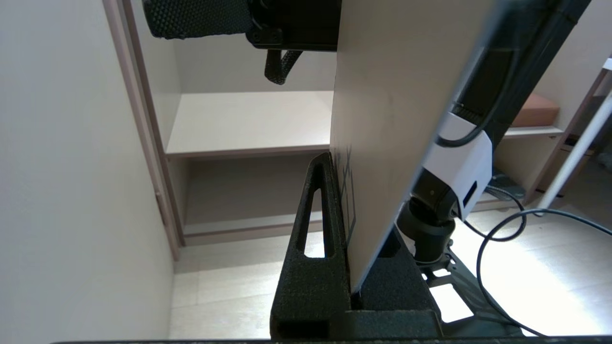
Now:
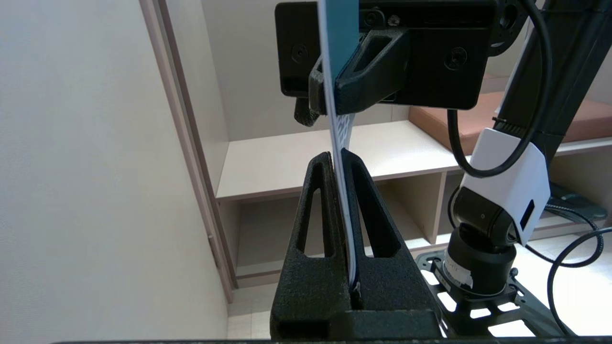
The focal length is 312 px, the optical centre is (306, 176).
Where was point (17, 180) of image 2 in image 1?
out of view
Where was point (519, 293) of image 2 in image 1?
[451, 261]
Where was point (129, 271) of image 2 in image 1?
[69, 229]
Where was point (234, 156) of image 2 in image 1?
[186, 110]
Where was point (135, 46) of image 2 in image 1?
out of view
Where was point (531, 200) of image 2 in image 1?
[475, 181]
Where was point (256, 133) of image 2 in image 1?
[211, 87]
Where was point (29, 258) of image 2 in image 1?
out of view
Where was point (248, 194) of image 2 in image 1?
[201, 152]
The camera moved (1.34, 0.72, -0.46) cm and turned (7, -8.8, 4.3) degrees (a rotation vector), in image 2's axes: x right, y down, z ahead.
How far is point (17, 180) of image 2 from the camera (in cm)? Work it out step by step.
Same point in image 1: out of view, so can't triangulate
Depth by eye ≈ 28.9 cm
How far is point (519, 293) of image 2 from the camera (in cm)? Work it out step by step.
Same point in image 1: (451, 261)
Lens distortion: small
Without the rotation = (451, 261) rotated by (-7, 8.8, -4.3) degrees = (531, 299)
Disparity in x = 531 − 519 = 12 px
Pixels from centre = 531 − 306 = 225 px
Depth = (focal length × move right − pixels from centre × move ahead) / disparity = (312 × 1.34 − 225 × (-0.46)) / 12 = (418.08 − (-103.5)) / 12 = 521.58 / 12 = 43.5 cm
